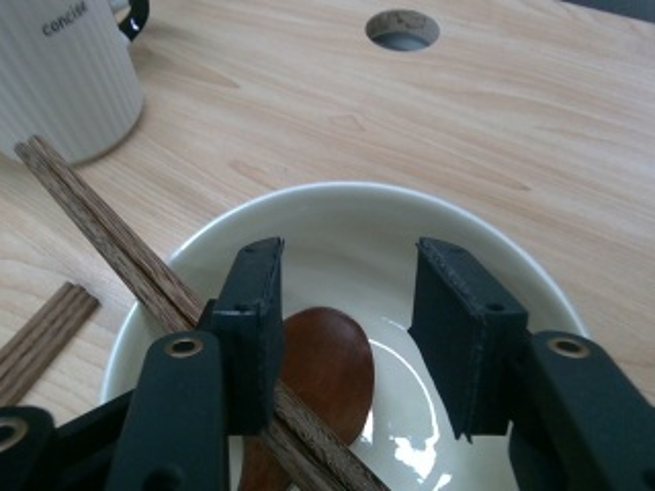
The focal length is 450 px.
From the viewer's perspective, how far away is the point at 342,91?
0.268m

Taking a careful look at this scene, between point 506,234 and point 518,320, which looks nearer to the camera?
point 518,320

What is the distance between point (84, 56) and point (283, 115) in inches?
4.10

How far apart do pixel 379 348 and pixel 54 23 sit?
0.190 m

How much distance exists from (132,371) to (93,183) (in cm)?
15.7

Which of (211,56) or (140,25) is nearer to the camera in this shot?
(140,25)

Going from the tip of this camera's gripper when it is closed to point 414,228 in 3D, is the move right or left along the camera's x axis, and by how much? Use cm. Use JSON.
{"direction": "right", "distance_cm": 2.3}

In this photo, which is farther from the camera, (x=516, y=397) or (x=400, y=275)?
(x=400, y=275)

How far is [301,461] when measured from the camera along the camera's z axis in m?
0.076

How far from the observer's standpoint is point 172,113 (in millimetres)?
258

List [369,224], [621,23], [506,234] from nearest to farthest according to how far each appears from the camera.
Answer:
1. [369,224]
2. [506,234]
3. [621,23]

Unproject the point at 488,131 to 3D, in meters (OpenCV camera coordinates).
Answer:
(0.089, -0.063, 0.248)

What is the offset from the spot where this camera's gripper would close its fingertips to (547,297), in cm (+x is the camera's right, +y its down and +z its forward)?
(5.4, 0.7, 0.7)

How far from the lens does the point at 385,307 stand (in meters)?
0.168

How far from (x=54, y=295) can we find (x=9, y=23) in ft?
0.365

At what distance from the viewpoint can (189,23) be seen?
1.014 feet

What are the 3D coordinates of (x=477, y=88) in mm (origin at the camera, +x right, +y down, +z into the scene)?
(90, -93, 267)

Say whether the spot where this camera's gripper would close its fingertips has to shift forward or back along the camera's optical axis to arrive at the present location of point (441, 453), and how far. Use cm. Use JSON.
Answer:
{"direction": "forward", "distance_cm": 4.7}

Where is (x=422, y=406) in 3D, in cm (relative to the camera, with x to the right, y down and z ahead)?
(3.6, 6.1, 16.9)

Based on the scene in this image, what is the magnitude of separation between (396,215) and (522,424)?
80mm

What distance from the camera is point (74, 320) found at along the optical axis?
18.4 cm

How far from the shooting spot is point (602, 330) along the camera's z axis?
0.608 feet

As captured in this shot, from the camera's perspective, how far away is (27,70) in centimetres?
18.4

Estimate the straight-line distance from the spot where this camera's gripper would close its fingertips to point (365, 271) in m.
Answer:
0.047

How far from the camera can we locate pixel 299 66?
11.07 inches

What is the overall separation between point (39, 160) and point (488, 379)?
14.2 centimetres

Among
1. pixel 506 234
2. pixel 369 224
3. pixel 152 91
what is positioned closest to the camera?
pixel 369 224
